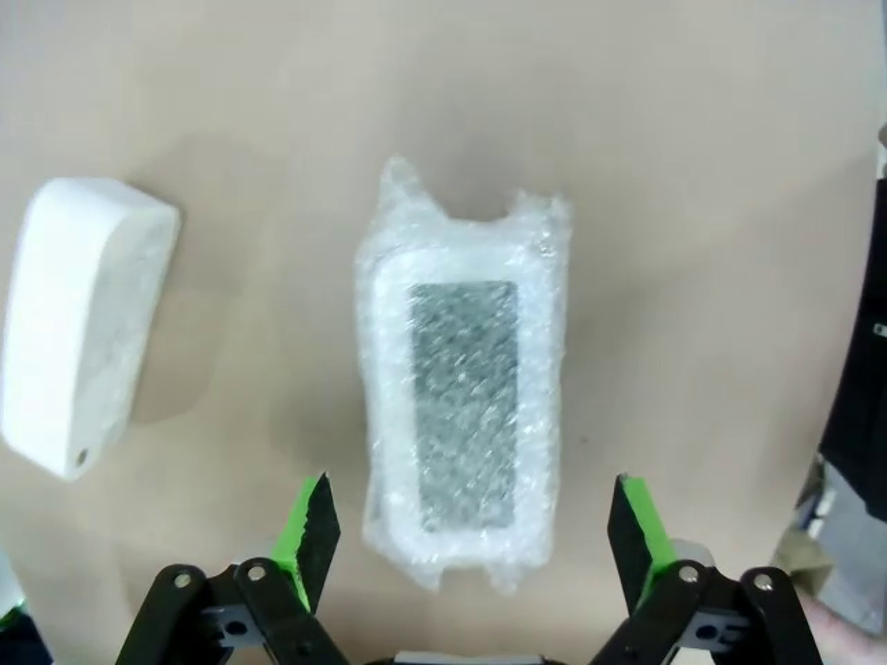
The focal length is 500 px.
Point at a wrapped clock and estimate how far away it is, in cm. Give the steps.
Pixel: (460, 431)
Opposite edges: (362, 370), (557, 379)
Size in pixels = sqrt((557 - 362)**2 + (379 - 370)**2) = 195 px
Physical size ~ 7.9 cm
Depth = focal length * physical size / size in pixels = 500 * 7.9 / 195 = 20.3 cm
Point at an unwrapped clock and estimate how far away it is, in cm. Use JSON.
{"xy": [76, 326], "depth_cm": 16.3}
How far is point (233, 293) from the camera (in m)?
0.233
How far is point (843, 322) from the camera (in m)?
0.245
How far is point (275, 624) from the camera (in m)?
0.078
